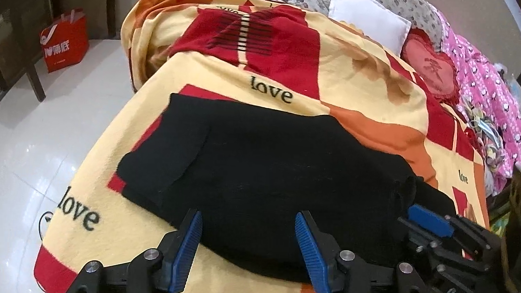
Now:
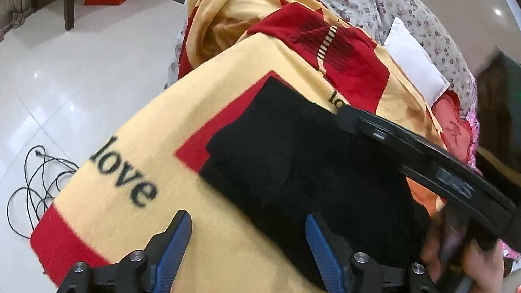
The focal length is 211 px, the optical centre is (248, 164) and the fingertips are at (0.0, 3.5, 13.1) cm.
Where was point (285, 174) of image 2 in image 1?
[172, 182]
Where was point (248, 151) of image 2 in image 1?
[146, 169]
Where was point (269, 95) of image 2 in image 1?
[170, 113]
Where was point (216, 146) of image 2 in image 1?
[123, 173]
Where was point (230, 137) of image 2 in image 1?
[133, 162]
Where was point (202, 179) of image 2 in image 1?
[128, 200]
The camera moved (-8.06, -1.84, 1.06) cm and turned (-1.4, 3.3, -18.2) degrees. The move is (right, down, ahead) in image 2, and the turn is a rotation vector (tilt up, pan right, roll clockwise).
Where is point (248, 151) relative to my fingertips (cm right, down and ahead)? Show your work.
In image 1: (146, 169)
Lens distortion: too large to triangulate
Depth ≈ 13.3 cm
Right of the camera = (x − centre x) × depth / focal length = (248 − 248) × 13.3 / 211 = 0.0 cm
Down from the camera = (y − centre y) × depth / focal length = (151 − 164) × 13.3 / 211 = -0.8 cm
From the fingertips = (right, down, depth) − fingertips = (0.0, -0.8, 13.3) − (0.0, 3.5, 13.1) = (0.0, -4.3, 0.2) cm
Is that point where the fingertips would close? no
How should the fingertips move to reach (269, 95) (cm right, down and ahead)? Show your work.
In image 1: (170, 113)
Lens distortion: small
Corrected for the turn = (170, 113) rotated by (1.4, -3.3, 18.2) degrees = (177, 82)
Shift in x = 177 − 269 = -92 px
Pixels from centre = 177 − 248 = -71 px
Depth = (focal length × move right − pixels from centre × move ahead) / shift = (211 × (-8.06) − (-71) × 1.06) / (-92) = (-1700.66 − (-75.26)) / (-92) = -1625.4 / (-92) = 17.7 cm
Right of the camera ≈ 1.8 cm
Down from the camera ≈ -6.0 cm
From the fingertips = (right, down, depth) − fingertips = (1.8, -6.0, 17.7) − (0.0, 3.5, 13.1) = (1.8, -9.5, 4.6) cm
Is that point where the fingertips would close? no
